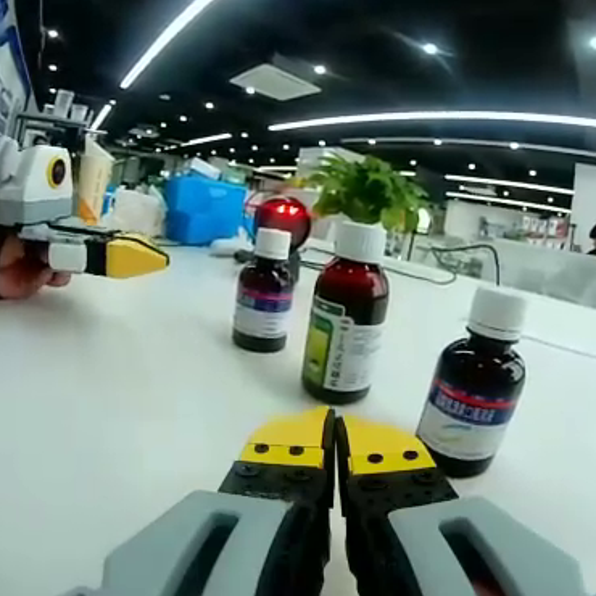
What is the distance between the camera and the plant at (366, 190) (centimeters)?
92.5
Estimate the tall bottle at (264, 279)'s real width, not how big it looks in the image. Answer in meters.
0.043
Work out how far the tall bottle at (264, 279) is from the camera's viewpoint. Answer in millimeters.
264
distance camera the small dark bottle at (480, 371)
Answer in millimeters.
142
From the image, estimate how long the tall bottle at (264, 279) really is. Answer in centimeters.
10.0
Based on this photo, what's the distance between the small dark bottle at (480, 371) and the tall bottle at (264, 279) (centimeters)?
17.9
